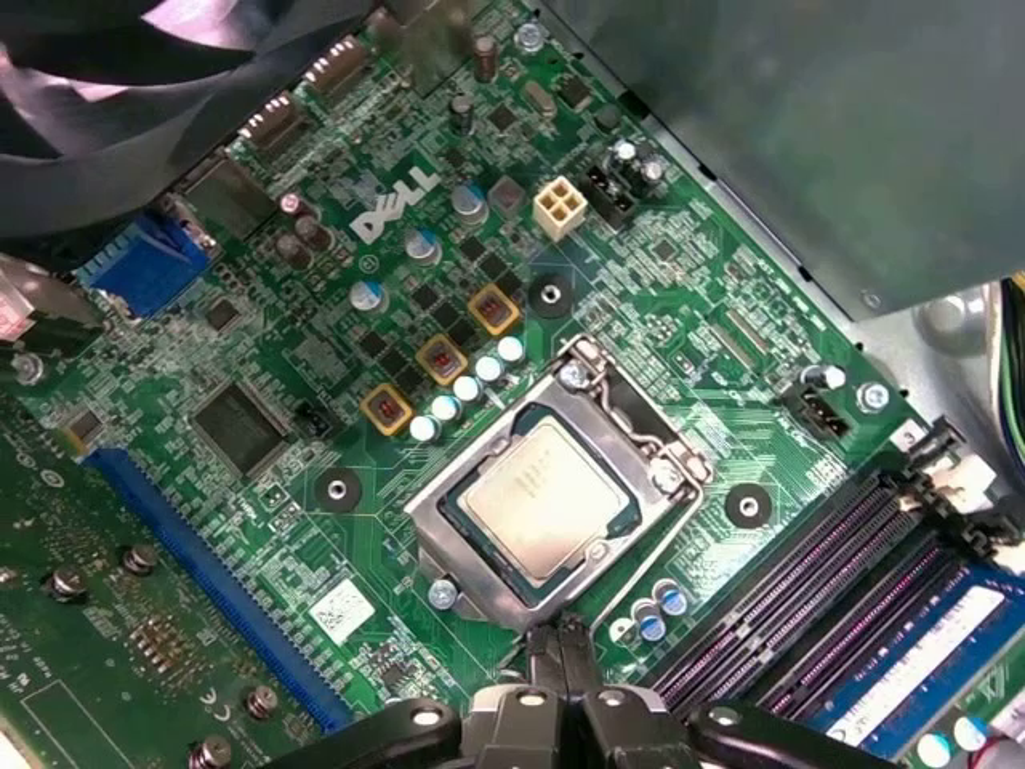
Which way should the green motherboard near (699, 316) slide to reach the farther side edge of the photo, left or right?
Left.
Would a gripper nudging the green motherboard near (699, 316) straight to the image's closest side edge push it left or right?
Right.
